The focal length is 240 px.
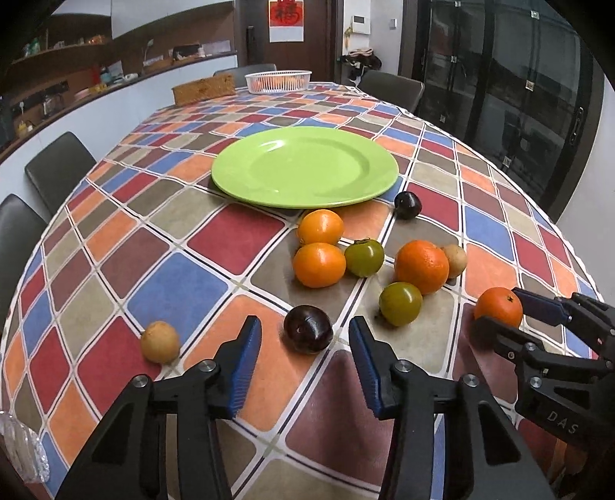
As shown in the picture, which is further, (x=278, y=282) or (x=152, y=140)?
(x=152, y=140)

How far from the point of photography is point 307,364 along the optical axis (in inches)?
5.03

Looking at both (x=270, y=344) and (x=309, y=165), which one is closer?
(x=270, y=344)

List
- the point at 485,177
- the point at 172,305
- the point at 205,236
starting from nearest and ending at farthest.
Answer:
the point at 172,305, the point at 205,236, the point at 485,177

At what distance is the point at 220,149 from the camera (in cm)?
33.0

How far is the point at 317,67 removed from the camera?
1.794m

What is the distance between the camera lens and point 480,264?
0.580 feet

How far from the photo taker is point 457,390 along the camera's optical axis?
6.3 centimetres

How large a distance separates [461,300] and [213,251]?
0.203 m

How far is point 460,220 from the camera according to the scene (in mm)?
218

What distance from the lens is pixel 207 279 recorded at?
0.167 metres

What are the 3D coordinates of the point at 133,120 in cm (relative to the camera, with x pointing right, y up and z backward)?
(-132.3, 108.7, -121.3)

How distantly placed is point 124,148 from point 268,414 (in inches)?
26.46

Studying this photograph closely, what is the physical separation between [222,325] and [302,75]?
0.902 m

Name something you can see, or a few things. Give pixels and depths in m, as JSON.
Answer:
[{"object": "dark plum", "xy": [308, 334], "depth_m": 0.122}, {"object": "small yellow fruit", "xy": [160, 341], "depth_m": 0.113}, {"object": "empty green plate", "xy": [304, 165], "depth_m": 0.270}]

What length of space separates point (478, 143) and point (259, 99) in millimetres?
1291

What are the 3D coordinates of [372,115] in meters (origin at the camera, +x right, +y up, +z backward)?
(0.164, 0.357, -0.482)

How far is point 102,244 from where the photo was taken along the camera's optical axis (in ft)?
0.639
